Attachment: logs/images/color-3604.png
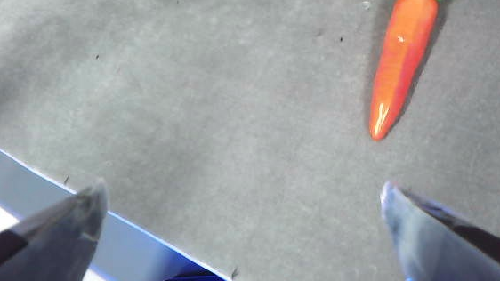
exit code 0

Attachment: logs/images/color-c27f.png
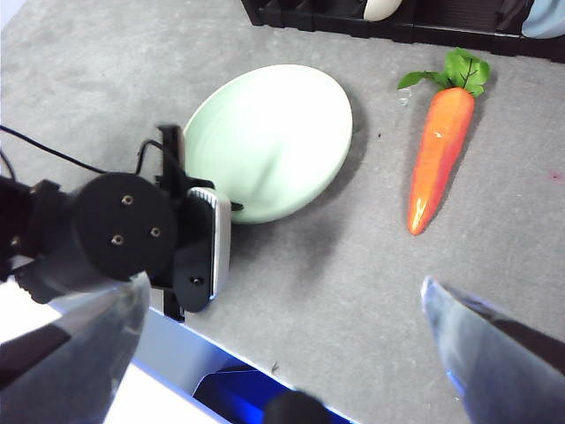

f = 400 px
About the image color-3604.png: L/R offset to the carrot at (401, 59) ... 13.6 centimetres right
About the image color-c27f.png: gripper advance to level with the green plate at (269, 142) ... 33.1 centimetres
